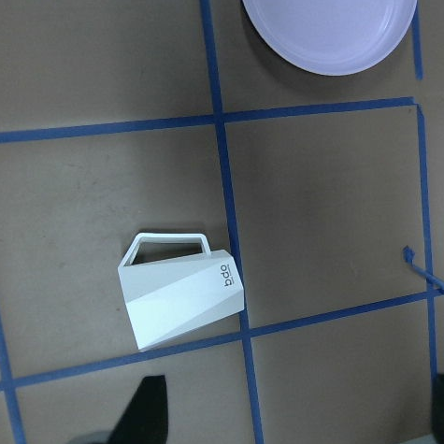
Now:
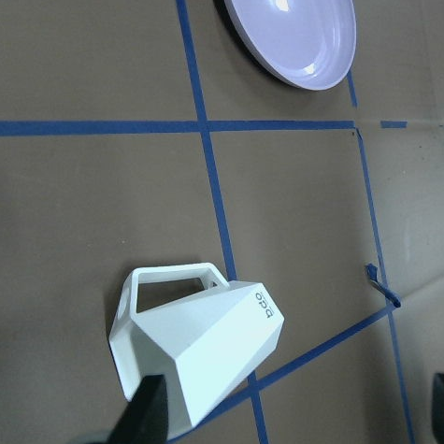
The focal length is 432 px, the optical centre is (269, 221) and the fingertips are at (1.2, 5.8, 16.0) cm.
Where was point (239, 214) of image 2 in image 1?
[248, 194]
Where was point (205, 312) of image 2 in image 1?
[169, 274]
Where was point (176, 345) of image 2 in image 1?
[133, 294]
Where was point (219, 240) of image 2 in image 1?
[225, 214]
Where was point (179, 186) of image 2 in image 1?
[191, 170]
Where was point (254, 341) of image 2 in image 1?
[204, 302]
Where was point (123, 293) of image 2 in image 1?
[129, 248]
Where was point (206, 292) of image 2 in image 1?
[189, 256]
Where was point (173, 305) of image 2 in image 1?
[153, 264]
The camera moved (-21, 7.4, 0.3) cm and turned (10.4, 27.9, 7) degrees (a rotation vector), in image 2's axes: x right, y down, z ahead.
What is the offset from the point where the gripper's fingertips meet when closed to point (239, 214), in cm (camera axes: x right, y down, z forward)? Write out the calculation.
Same point in image 1: (248, 194)
Lens distortion: small
With the camera's turn undone = (248, 194) rotated by (-10.4, -27.9, -7) degrees = (13, 294)
Parallax in x = 13 − 239 = -226 px
Pixels from centre = 13 − 269 = -256 px
Depth = (focal length × move right − pixels from centre × move ahead) ÷ parallax = (432 × (-21) − (-256) × 0.3) ÷ (-226) = (-9072 − (-76.8)) ÷ (-226) = -8995.2 ÷ (-226) = 39.8 cm
Right of the camera = (x − centre x) × depth ÷ focal length = (239 − 269) × 39.8 ÷ 432 = -2.8 cm
Down from the camera = (y − centre y) × depth ÷ focal length = (214 − 221) × 39.8 ÷ 432 = -0.6 cm
From the fingertips = (right, down, depth) − fingertips = (-2.8, -0.6, 39.8) − (1.2, 5.8, 16.0) = (-4.0, -6.4, 23.8) cm
Between the fingers? no
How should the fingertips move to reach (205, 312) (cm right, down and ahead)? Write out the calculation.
Same point in image 1: (169, 274)
Lens distortion: small
With the camera's turn undone = (169, 274) rotated by (-10.4, -27.9, -7) degrees = (-102, 419)
Parallax in x = -102 − 205 = -307 px
Pixels from centre = -102 − 269 = -371 px
Depth = (focal length × move right − pixels from centre × move ahead) ÷ parallax = (432 × (-21) − (-371) × 0.3) ÷ (-307) = (-9072 − (-111.3)) ÷ (-307) = -8960.7 ÷ (-307) = 29.2 cm
Right of the camera = (x − centre x) × depth ÷ focal length = (205 − 269) × 29.2 ÷ 432 = -4.3 cm
Down from the camera = (y − centre y) × depth ÷ focal length = (312 − 221) × 29.2 ÷ 432 = 6.2 cm
From the fingertips = (right, down, depth) − fingertips = (-4.3, 6.2, 29.2) − (1.2, 5.8, 16.0) = (-5.5, 0.4, 13.2) cm
Between the fingers? no
